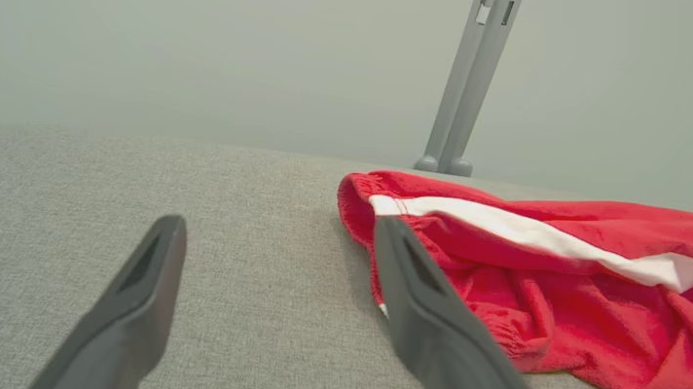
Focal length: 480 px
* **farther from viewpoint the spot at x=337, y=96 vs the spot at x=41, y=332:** spot at x=337, y=96
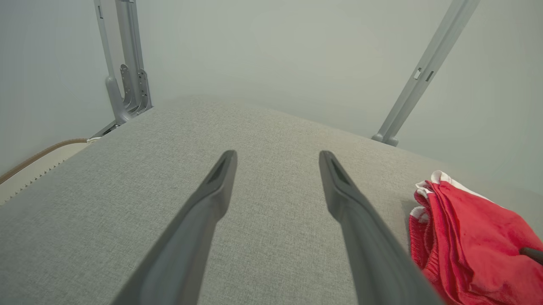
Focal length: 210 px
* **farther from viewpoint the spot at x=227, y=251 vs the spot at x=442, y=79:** spot at x=442, y=79
